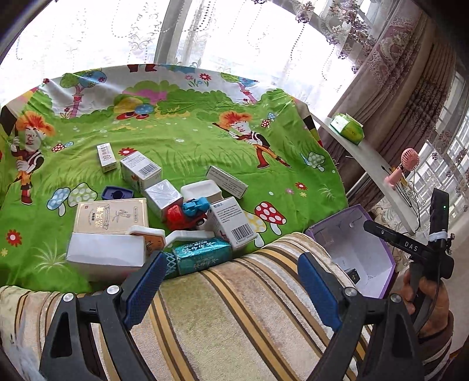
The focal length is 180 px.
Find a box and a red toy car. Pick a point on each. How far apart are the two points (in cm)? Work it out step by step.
Box: at (140, 172), depth ≈ 24.5 cm
Red toy car: at (176, 220), depth ≈ 22.6 cm
Difference across the image ≈ 9.4 cm
Depth difference = 24.5 - 22.6 = 1.9 cm
Total distance = sqrt(difference across the image^2 + depth difference^2) = sqrt(9.4^2 + 1.9^2) = 9.6 cm
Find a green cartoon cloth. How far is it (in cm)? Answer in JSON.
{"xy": [193, 119], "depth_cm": 47.2}
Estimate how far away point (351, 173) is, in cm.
115.3
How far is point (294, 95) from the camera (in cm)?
73.3
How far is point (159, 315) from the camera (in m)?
0.12
